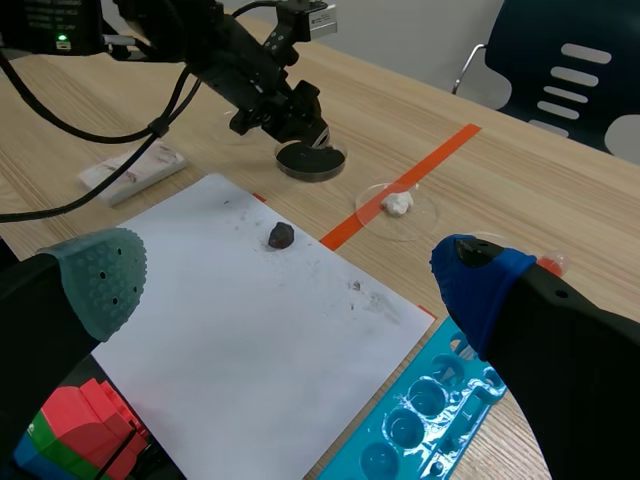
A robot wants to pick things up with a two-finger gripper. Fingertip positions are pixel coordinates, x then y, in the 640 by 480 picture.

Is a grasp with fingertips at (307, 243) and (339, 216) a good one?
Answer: No

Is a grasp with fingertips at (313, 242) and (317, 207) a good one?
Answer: No

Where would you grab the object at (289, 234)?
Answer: [[257, 240], [303, 237]]

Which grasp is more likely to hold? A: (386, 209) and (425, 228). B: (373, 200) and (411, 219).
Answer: B

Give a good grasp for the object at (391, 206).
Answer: [[372, 201], [420, 211]]

